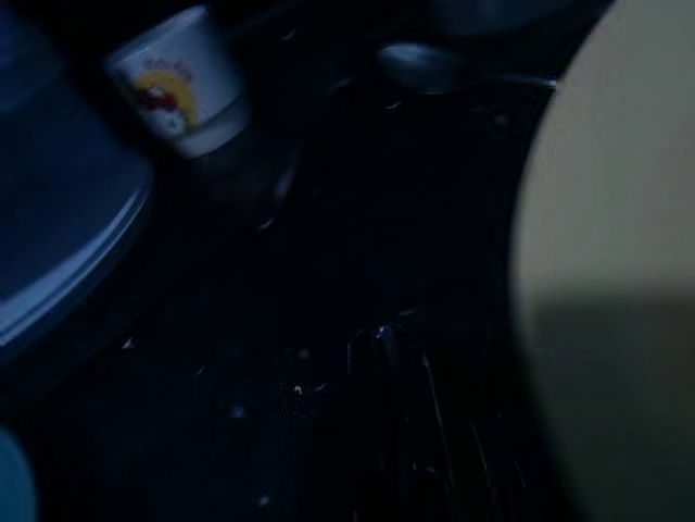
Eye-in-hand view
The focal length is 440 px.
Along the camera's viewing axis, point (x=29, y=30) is 9.5 in out.
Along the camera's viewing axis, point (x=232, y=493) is 5.4 in out.
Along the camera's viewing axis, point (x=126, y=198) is 11.1 in out.
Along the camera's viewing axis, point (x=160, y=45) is 11.2 in out.
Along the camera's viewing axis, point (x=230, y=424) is 6.1 in out.
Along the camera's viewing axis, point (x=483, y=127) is 8.5 in out.
